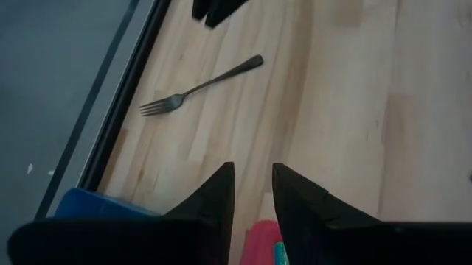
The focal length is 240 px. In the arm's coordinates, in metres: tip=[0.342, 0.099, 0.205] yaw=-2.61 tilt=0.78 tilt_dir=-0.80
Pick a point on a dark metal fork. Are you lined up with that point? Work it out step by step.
Dark metal fork: at (167, 104)
Spot straight below the gripper: (285, 214)
Error right in the picture ≈ -0.171 m
Error up in the picture ≈ 0.170 m
Picture right, in the arm's axes = (cos(yaw), sin(yaw)) = (cos(-2.61), sin(-2.61)) = (-0.862, -0.507)
Picture up, in the arm's axes = (-sin(yaw), cos(yaw)) = (0.507, -0.862)
Move = error right × picture right + error up × picture up = -0.171 × (-0.862, -0.507) + 0.170 × (0.507, -0.862) = (0.234, -0.060) m
Target = tip + move = (0.342, 0.099) + (0.234, -0.060) = (0.576, 0.039) m
Length of the move = √(0.234² + (-0.060)²) = 0.242 m
Lined up (within 0.02 m)? 0.242 ≥ 0.02, so no
